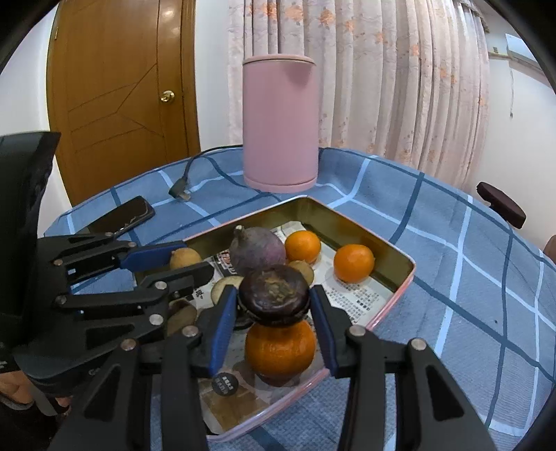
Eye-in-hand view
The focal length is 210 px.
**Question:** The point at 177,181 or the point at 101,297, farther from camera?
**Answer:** point at 177,181

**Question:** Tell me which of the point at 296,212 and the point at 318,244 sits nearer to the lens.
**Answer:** point at 318,244

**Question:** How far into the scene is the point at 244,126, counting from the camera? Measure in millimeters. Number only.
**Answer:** 320

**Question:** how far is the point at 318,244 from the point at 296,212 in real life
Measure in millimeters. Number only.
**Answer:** 58

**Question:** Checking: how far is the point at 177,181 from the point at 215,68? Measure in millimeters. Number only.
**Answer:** 755

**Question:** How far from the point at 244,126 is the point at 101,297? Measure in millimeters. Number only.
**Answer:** 327

